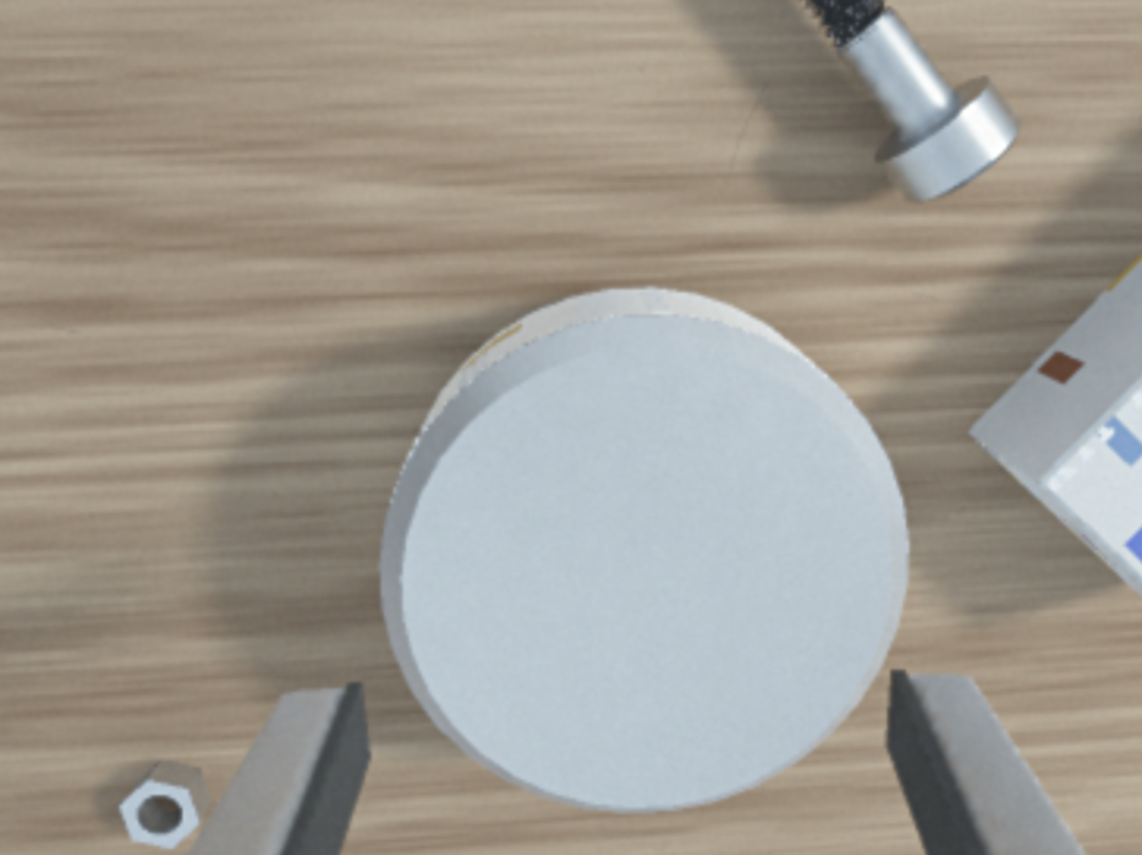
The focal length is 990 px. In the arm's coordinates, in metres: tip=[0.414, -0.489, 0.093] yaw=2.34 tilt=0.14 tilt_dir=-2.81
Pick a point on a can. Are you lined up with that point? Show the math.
Can: at (643, 554)
Going straight down, the gripper lands at: (603, 508)
Gap right in the picture ≈ 0.006 m
Gap up in the picture ≈ -0.008 m
Picture right, in the arm's axes = (cos(yaw), sin(yaw)) = (cos(2.34), sin(2.34)) = (-0.696, 0.718)
Picture up, in the arm's axes = (-sin(yaw), cos(yaw)) = (-0.718, -0.696)
Move = gap right × picture right + gap up × picture up = 0.006 × (-0.696, 0.718) + (-0.008) × (-0.718, -0.696) = (0.002, 0.010) m
Goal = tip + move = (0.414, -0.489) + (0.002, 0.010) = (0.416, -0.479) m
Distance to move = √(0.002² + 0.010²) = 0.010 m
Lined up (within 0.02 m)? 0.010 < 0.02, so yes
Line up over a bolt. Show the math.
Bolt: at (885, 58)
Going straight down, the gripper lands at: (603, 508)
Gap right in the picture ≈ 0.049 m
Gap up in the picture ≈ 0.068 m
Picture right, in the arm's axes = (cos(yaw), sin(yaw)) = (cos(2.34), sin(2.34)) = (-0.696, 0.718)
Picture up, in the arm's axes = (-sin(yaw), cos(yaw)) = (-0.718, -0.696)
Move = gap right × picture right + gap up × picture up = 0.049 × (-0.696, 0.718) + 0.068 × (-0.718, -0.696) = (-0.083, -0.012) m
Goal = tip + move = (0.414, -0.489) + (-0.083, -0.012) = (0.331, -0.501) m
Distance to move = √((-0.083)² + (-0.012)²) = 0.084 m
Lined up to begin with (within 0.02 m)? 0.084 ≥ 0.02, so no
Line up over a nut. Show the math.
Nut: at (158, 818)
Going straight down, the gripper lands at: (603, 508)
Gap right in the picture ≈ -0.085 m
Gap up in the picture ≈ -0.071 m
Picture right, in the arm's axes = (cos(yaw), sin(yaw)) = (cos(2.34), sin(2.34)) = (-0.696, 0.718)
Picture up, in the arm's axes = (-sin(yaw), cos(yaw)) = (-0.718, -0.696)
Move = gap right × picture right + gap up × picture up = -0.085 × (-0.696, 0.718) + (-0.071) × (-0.718, -0.696) = (0.110, -0.012) m
Goal = tip + move = (0.414, -0.489) + (0.110, -0.012) = (0.524, -0.501) m
Distance to move = √(0.110² + (-0.012)²) = 0.111 m
Lined up to begin with (within 0.02 m)? 0.111 ≥ 0.02, so no
